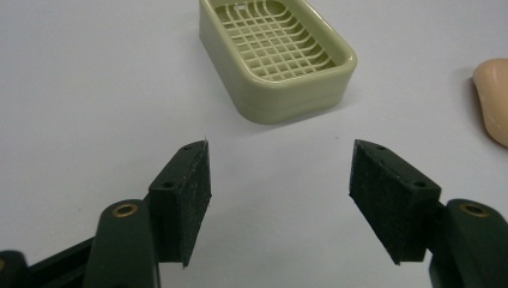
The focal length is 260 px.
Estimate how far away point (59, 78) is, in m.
0.183
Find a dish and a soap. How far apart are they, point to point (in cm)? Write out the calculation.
Dish: at (276, 57), depth ~ 19.6 cm
Soap: at (494, 100), depth ~ 18.8 cm
Gap in the image plane ~ 16.2 cm
Depth gap = 19.6 - 18.8 = 0.8 cm
Total distance = sqrt(gap in the image plane**2 + depth gap**2) = sqrt(16.2**2 + 0.8**2) = 16.2 cm
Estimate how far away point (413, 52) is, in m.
0.245
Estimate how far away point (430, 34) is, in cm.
26.6
